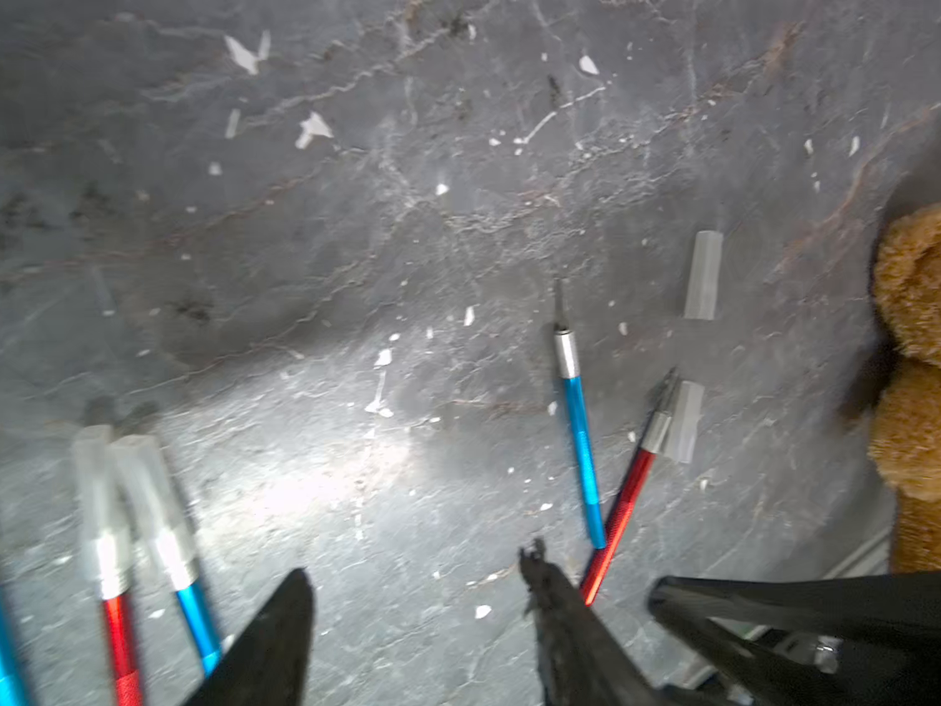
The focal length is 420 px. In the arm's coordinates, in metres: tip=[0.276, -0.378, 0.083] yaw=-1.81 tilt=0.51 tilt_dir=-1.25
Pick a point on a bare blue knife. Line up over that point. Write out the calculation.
Bare blue knife: at (581, 440)
Spot straight below the gripper: (345, 469)
Error right in the image ≈ 0.110 m
Error up in the image ≈ -0.006 m, after correcting for the viewing angle (in raw pixels, the point is above the landing spot)
Image right, in the arm's axes = (cos(yaw), sin(yaw)) = (cos(-1.81), sin(-1.81)) = (-0.237, -0.972)
Image up, in the arm's axes = (-sin(yaw), cos(yaw)) = (0.972, -0.237)
Move = error right × image right + error up × image up = 0.110 × (-0.237, -0.972) + (-0.006) × (0.972, -0.237) = (-0.032, -0.105) m
New position = tip + move = (0.276, -0.378) + (-0.032, -0.105) = (0.244, -0.483) m
Length of the move = √((-0.032)² + (-0.105)²) = 0.110 m
Lined up before the move (within 0.02 m)? 0.110 ≥ 0.02, so no
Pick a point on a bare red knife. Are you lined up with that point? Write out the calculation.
Bare red knife: at (624, 499)
Spot straight below the gripper: (345, 469)
Error right in the image ≈ 0.146 m
Error up in the image ≈ -0.045 m
Image right, in the arm's axes = (cos(yaw), sin(yaw)) = (cos(-1.81), sin(-1.81)) = (-0.237, -0.972)
Image up, in the arm's axes = (-sin(yaw), cos(yaw)) = (0.972, -0.237)
Move = error right × image right + error up × image up = 0.146 × (-0.237, -0.972) + (-0.045) × (0.972, -0.237) = (-0.078, -0.131) m
New position = tip + move = (0.276, -0.378) + (-0.078, -0.131) = (0.198, -0.509) m
Length of the move = √((-0.078)² + (-0.131)²) = 0.152 m
Lined up (within 0.02 m)? 0.152 ≥ 0.02, so no
